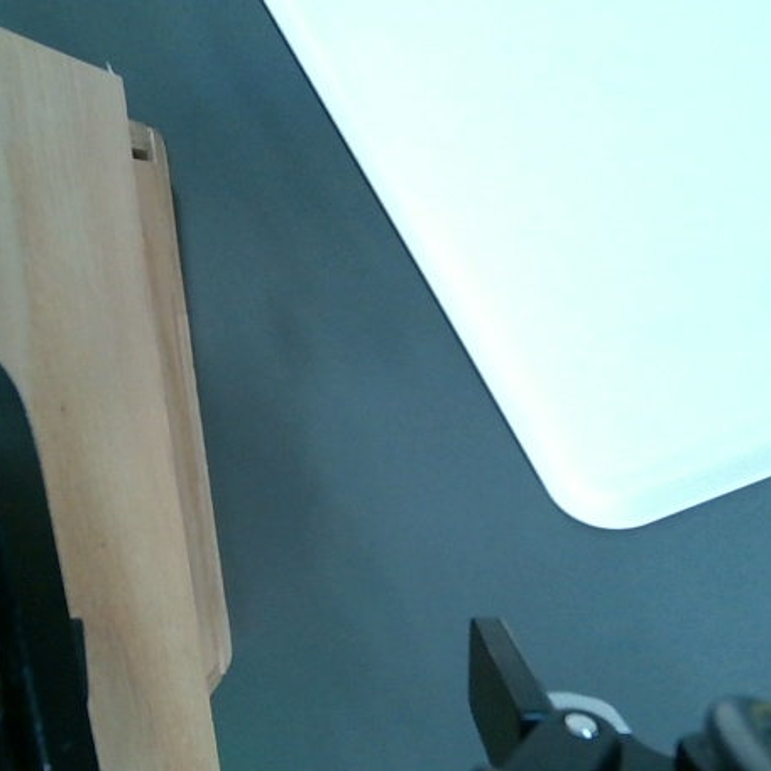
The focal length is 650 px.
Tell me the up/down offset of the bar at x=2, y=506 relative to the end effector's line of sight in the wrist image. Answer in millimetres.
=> Up by 44 mm
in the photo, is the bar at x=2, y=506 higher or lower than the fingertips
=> Higher
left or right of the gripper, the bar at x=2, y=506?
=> Left
